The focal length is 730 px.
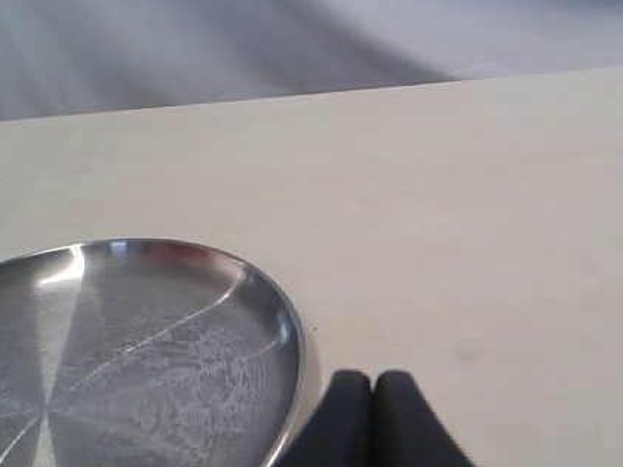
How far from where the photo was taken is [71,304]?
1.351ft

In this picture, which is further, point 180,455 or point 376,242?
point 376,242

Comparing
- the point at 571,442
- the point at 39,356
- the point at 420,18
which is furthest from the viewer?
the point at 420,18

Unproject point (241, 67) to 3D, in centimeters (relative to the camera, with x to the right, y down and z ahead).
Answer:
(-8.4, -19.9, 88.7)

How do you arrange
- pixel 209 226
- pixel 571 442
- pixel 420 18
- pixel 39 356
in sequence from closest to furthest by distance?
pixel 571 442
pixel 39 356
pixel 209 226
pixel 420 18

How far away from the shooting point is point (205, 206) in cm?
50.0

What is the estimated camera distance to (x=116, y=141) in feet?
2.006

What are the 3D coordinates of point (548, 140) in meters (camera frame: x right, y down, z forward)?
(0.170, -0.067, 0.519)

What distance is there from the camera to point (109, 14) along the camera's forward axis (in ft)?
2.769

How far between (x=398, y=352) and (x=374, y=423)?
26.9 cm

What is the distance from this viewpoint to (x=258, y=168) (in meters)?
0.538

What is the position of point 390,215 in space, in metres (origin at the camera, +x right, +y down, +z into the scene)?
(0.051, -0.011, 0.463)

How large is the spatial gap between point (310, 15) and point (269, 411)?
60.3 cm

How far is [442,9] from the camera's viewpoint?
0.817m

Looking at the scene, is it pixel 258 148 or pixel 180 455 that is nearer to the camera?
pixel 180 455

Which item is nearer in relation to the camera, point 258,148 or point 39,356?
point 39,356

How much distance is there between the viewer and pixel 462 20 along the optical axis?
0.821 meters

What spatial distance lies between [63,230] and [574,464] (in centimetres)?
35.4

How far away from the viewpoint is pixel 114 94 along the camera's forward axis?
2.986ft

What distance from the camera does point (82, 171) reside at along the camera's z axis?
0.571 meters

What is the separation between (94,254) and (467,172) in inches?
9.74

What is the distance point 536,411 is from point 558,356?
0.120ft

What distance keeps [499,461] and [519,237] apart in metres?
0.159
